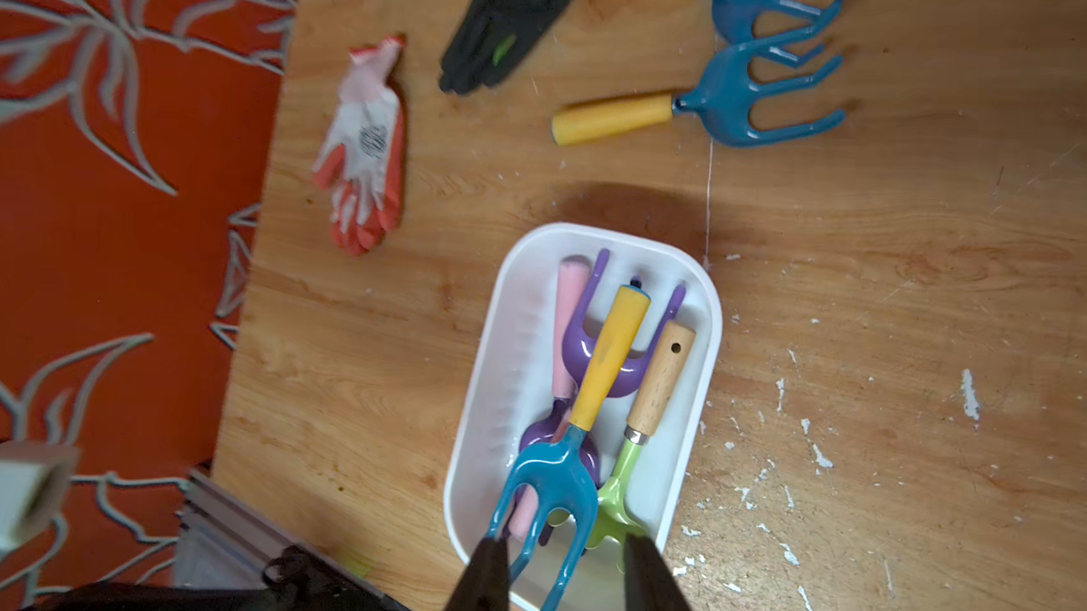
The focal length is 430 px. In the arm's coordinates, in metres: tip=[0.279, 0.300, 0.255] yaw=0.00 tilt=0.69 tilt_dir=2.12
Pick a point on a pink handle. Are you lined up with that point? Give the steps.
Pink handle: at (573, 271)
Going straight down, the gripper lands at: (712, 431)
Error right in the image ≈ -0.100 m
Error up in the image ≈ 0.115 m
Image right, in the arm's axes = (cos(yaw), sin(yaw)) = (cos(0.00), sin(0.00)) = (1.000, 0.000)
Image up, in the arm's axes = (-sin(yaw), cos(yaw)) = (0.000, 1.000)
Move = error right * image right + error up * image up = -0.100 * (1.000, 0.000) + 0.115 * (0.000, 1.000) = (-0.100, 0.115) m
Target = tip + move = (0.279, 0.300) + (-0.100, 0.115) = (0.179, 0.415) m
Length of the move = sqrt((-0.100)^2 + 0.115^2) = 0.152 m
Lined up (within 0.02 m)? 0.152 >= 0.02, so no
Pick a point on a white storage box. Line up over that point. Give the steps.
White storage box: at (509, 385)
Going straight down, the gripper lands at: (712, 431)
Error right in the image ≈ -0.160 m
Error up in the image ≈ 0.030 m
Image right, in the arm's axes = (cos(yaw), sin(yaw)) = (cos(0.00), sin(0.00)) = (1.000, 0.000)
Image up, in the arm's axes = (-sin(yaw), cos(yaw)) = (0.000, 1.000)
Move = error right * image right + error up * image up = -0.160 * (1.000, 0.000) + 0.030 * (0.000, 1.000) = (-0.160, 0.030) m
Target = tip + move = (0.279, 0.300) + (-0.160, 0.030) = (0.119, 0.330) m
Length of the move = sqrt((-0.160)^2 + 0.030^2) = 0.163 m
Lined up already (within 0.02 m)? 0.163 >= 0.02, so no
